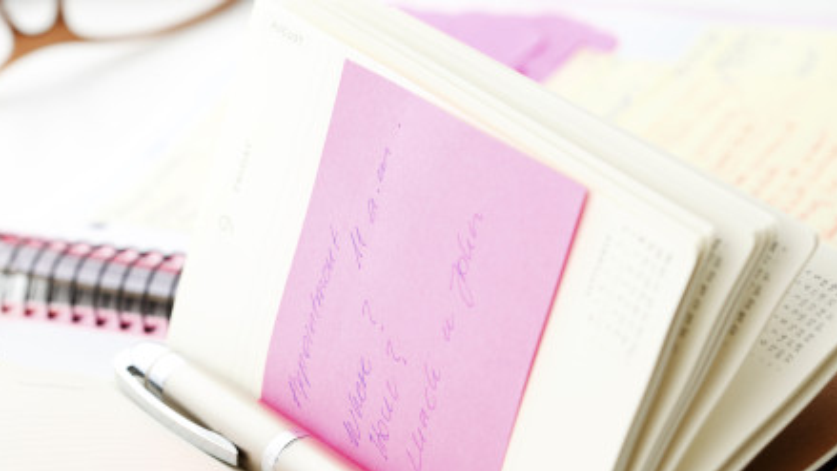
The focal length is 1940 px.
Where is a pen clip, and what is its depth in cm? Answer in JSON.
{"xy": [159, 409], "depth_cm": 54.1}
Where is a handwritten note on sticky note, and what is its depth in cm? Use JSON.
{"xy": [420, 296], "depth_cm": 48.9}
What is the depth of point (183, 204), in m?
0.733
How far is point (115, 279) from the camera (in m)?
0.663
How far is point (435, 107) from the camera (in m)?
0.487
